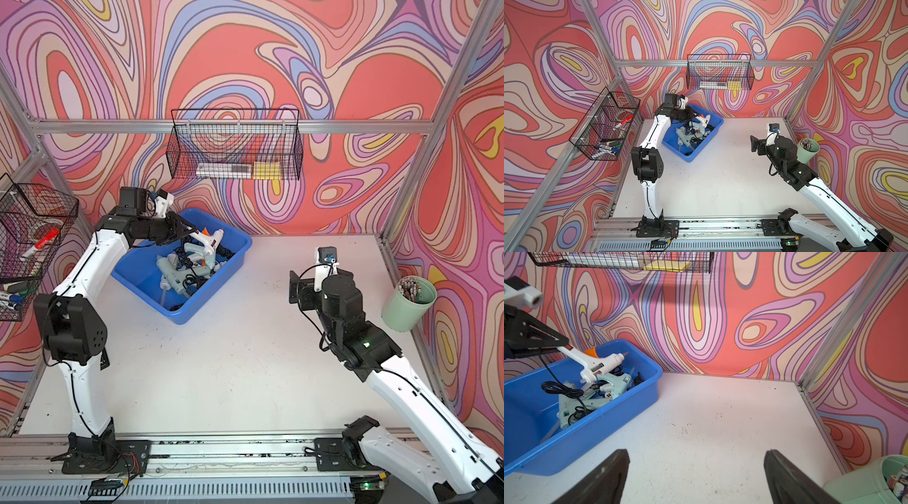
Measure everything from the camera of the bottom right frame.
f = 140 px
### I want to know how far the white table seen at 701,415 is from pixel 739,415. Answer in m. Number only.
0.129

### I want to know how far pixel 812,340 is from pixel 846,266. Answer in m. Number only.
0.198

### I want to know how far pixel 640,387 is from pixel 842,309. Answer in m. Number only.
0.647

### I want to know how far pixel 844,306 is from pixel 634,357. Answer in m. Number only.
0.711

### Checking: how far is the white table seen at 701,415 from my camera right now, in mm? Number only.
482

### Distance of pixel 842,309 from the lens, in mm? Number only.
433

